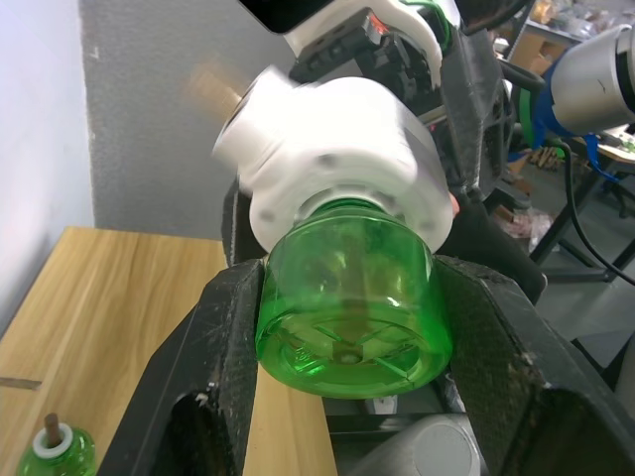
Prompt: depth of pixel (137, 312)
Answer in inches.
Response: approx. 17.2 inches

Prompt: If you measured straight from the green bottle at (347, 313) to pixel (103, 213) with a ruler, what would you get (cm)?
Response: approx. 79.1 centimeters

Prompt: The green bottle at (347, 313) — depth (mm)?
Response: approx. 78 millimeters

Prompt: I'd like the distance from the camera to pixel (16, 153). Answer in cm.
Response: approx. 37.0 centimeters

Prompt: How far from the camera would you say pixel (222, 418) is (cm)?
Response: approx. 6.0 centimeters

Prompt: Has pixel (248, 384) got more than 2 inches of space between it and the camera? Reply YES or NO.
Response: YES

